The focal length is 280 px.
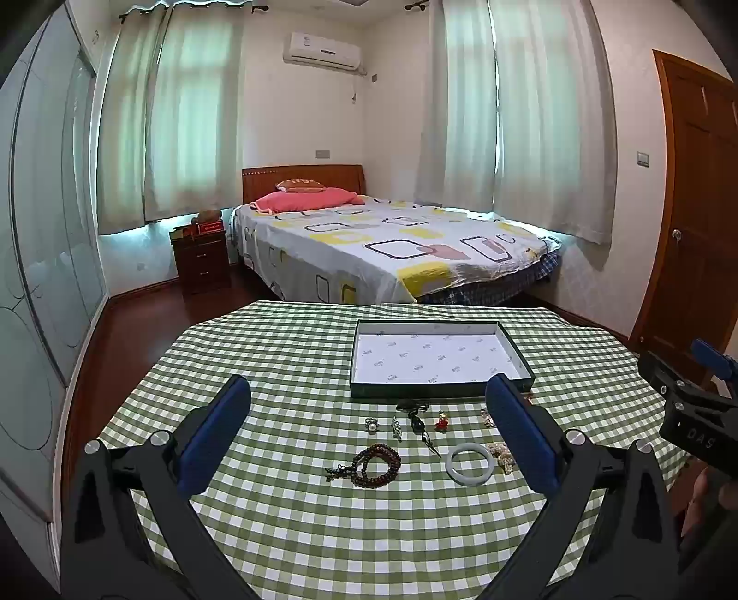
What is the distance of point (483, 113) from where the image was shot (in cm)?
163.9

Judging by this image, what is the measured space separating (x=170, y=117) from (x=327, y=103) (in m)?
1.627

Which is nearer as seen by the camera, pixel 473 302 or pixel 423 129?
pixel 473 302

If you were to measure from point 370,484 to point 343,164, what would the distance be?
121.00 inches

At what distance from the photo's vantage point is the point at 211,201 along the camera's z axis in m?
2.087

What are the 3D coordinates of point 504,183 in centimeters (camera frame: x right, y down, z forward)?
(95.4, -81.6, 173.4)

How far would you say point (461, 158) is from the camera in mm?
1934

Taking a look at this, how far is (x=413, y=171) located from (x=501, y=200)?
99.5 cm

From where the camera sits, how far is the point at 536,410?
0.266 ft

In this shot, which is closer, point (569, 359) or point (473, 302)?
point (569, 359)

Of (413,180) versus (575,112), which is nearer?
(575,112)

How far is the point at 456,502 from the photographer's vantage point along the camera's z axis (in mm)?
272

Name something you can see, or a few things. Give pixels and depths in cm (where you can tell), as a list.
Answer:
- brown bead bracelet [376, 464]
- table [277, 350]: 56.9 cm
- shallow dark box [355, 365]
- red charm [442, 422]: 39.1 cm
- bed [392, 240]: 116.3 cm
- white bangle [470, 464]

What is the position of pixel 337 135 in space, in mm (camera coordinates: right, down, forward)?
(-345, -1776, 2722)

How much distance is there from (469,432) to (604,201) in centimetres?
168.3

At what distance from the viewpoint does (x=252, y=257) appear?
1.865 m

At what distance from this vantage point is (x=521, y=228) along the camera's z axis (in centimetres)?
171.6

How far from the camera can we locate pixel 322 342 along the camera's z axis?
1.991 ft
